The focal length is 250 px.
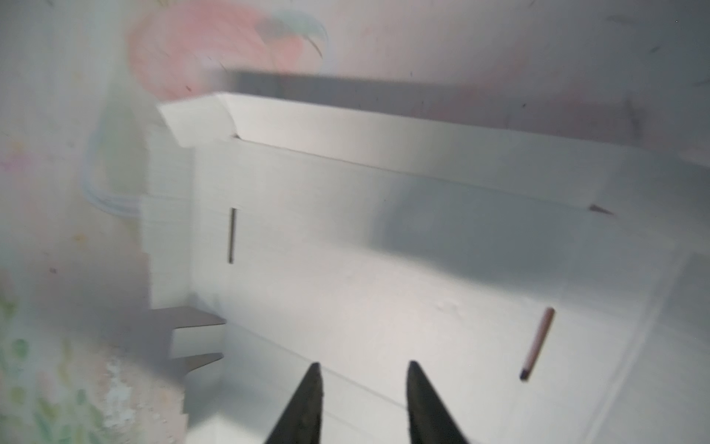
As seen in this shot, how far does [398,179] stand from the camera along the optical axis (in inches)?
5.66

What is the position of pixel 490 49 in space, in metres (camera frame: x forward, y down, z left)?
(0.123, -0.085, -0.063)

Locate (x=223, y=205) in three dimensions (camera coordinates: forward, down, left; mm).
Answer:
(188, -19, 104)

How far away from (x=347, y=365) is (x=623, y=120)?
7.40 inches

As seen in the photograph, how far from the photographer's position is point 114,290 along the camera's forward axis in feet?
0.80

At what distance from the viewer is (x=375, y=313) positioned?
0.513ft

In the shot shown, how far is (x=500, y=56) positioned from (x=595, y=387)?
6.26 inches

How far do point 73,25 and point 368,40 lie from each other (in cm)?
28.3

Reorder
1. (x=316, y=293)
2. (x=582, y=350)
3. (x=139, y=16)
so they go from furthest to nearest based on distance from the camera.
(x=139, y=16), (x=316, y=293), (x=582, y=350)

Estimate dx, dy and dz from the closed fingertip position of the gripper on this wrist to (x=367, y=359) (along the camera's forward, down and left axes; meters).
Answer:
(0.067, 0.026, -0.005)

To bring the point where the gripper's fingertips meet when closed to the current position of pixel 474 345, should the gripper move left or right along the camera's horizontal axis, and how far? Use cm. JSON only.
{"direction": "right", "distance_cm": 6.4}

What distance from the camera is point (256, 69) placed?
0.17 meters

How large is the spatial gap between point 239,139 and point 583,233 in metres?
0.21

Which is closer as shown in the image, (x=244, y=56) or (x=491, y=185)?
(x=491, y=185)

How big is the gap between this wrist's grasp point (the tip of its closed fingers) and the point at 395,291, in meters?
0.06

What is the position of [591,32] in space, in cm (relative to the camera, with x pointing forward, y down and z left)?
(11.0, -8.3, -10.1)

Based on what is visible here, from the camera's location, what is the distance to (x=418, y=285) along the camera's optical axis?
14.6 cm

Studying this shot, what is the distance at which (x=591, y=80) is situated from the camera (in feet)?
0.37

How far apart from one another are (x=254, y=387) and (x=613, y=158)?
259 millimetres

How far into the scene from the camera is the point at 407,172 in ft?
0.47

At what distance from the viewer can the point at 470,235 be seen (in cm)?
13.4

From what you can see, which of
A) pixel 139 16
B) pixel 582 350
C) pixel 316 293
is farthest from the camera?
pixel 139 16

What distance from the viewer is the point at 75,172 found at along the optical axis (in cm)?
24.5

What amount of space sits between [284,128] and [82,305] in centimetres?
30.1

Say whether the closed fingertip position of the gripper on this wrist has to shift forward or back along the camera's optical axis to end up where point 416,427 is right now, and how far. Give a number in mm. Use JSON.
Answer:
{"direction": "back", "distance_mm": 21}

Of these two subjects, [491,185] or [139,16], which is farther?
[139,16]
